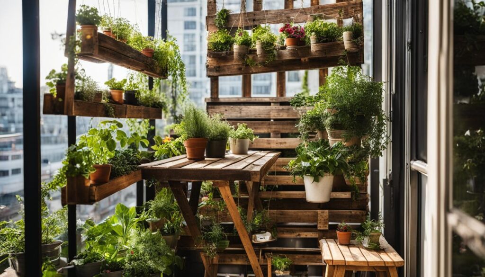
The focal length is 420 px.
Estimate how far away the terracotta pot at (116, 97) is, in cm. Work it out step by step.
Endpoints: (110, 96), (124, 96)
Physical size ≈ 10.2 cm
Apparent size = 124 - 110 = 14 px
Depth = focal length · physical size / apparent size = 420 · 10.2 / 14 = 306.0 cm
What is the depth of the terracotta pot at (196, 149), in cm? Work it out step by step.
Endpoints: (183, 144), (206, 144)
Physical size ≈ 18.8 cm
Apparent size = 206 - 183 = 23 px
Depth = focal length · physical size / apparent size = 420 · 18.8 / 23 = 343.3 cm
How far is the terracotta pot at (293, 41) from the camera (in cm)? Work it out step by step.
Endpoints: (284, 41), (300, 40)
Physical size ≈ 15.7 cm
Apparent size = √((300 - 284)² + (41 - 40)²) = 16 px
Depth = focal length · physical size / apparent size = 420 · 15.7 / 16 = 412.1 cm
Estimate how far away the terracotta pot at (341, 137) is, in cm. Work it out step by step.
Endpoints: (327, 137), (361, 139)
Physical size ≈ 29.7 cm
Apparent size = √((361 - 327)² + (139 - 137)²) = 34 px
Depth = focal length · physical size / apparent size = 420 · 29.7 / 34 = 366.9 cm
